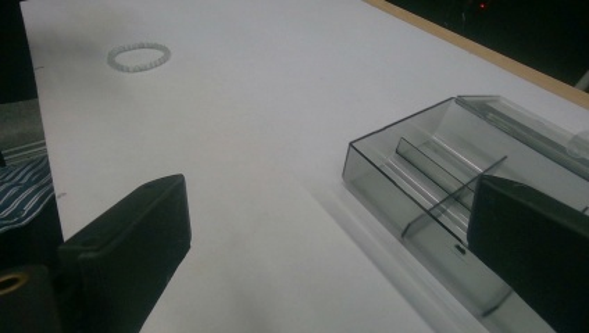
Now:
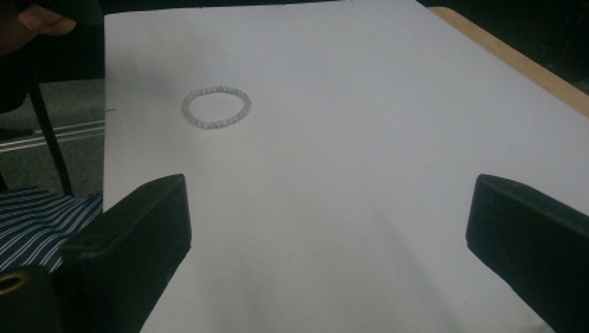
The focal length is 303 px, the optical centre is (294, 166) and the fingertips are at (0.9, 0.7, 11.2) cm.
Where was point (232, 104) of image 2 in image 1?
[153, 54]
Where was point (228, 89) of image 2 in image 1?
[149, 45]
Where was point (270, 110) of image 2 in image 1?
[188, 55]
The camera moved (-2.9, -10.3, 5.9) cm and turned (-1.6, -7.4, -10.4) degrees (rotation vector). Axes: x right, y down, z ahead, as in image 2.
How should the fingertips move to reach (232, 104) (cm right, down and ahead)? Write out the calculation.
Match in image 1: (153, 54)
Lens distortion: small
Without the rotation = (153, 54) rotated by (1.6, 7.4, 10.4) degrees = (219, 30)
Parallax in y = 30 - 104 = -74 px
Pixels from centre = 30 - 166 = -136 px
Depth = (focal length * move down - pixels from centre * move ahead) / parallax = (303 * (-10.3) - (-136) * 5.9) / (-74) = (-3120.9 - (-802.4)) / (-74) = -2318.5 / (-74) = 31.3 cm
Right of the camera = (x - centre x) * depth / focal length = (232 - 294) * 31.3 / 303 = -6.4 cm
Down from the camera = (y - centre y) * depth / focal length = (104 - 166) * 31.3 / 303 = -6.4 cm
Offset = (right, down, depth) - fingertips = (-6.4, -6.4, 31.3) - (0.9, 0.7, 11.2) = (-7.3, -7.1, 20.1) cm
Between the fingers? no
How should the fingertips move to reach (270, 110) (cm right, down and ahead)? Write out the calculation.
Match in image 1: (188, 55)
Lens distortion: small
Without the rotation = (188, 55) rotated by (1.6, 7.4, 10.4) degrees = (251, 35)
Parallax in y = 35 - 110 = -75 px
Pixels from centre = 35 - 166 = -131 px
Depth = (focal length * move down - pixels from centre * move ahead) / parallax = (303 * (-10.3) - (-131) * 5.9) / (-75) = (-3120.9 - (-772.9)) / (-75) = -2348 / (-75) = 31.3 cm
Right of the camera = (x - centre x) * depth / focal length = (270 - 294) * 31.3 / 303 = -2.5 cm
Down from the camera = (y - centre y) * depth / focal length = (110 - 166) * 31.3 / 303 = -5.8 cm
Offset = (right, down, depth) - fingertips = (-2.5, -5.8, 31.3) - (0.9, 0.7, 11.2) = (-3.4, -6.5, 20.1) cm
Between the fingers? no
